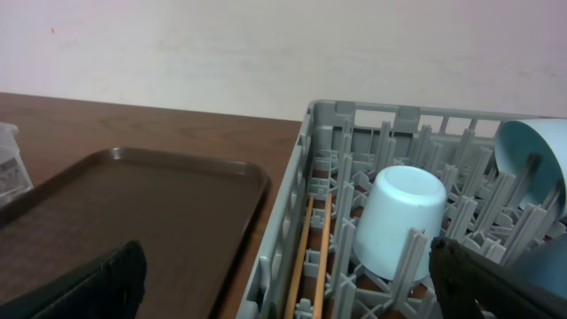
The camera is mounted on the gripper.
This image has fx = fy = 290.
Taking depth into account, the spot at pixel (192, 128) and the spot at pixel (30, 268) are 14.0 in apart.
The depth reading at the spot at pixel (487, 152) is 13.5 in.
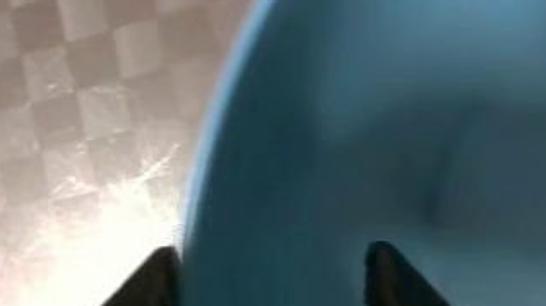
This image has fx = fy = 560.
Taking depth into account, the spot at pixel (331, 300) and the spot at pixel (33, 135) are 3.3 in apart.
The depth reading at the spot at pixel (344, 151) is 4.1 in.
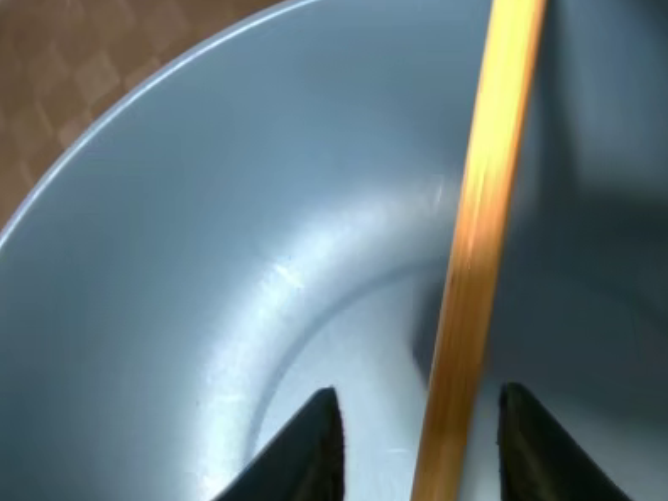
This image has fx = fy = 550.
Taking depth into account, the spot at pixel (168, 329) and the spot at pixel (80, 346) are 0.7 in apart.
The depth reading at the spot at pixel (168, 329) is 5.0 in.
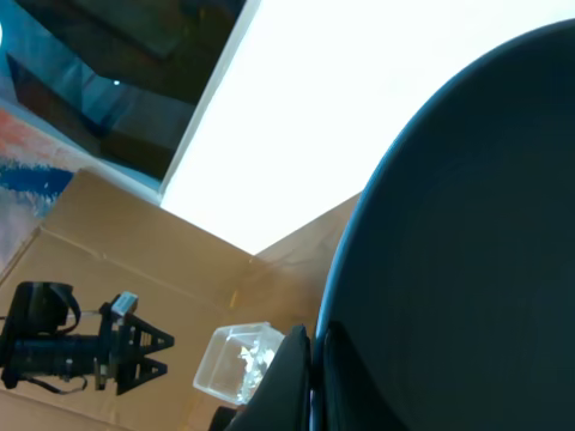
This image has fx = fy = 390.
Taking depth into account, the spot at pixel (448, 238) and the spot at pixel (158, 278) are 47.1 in apart.
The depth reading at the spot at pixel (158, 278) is 47.8 in.
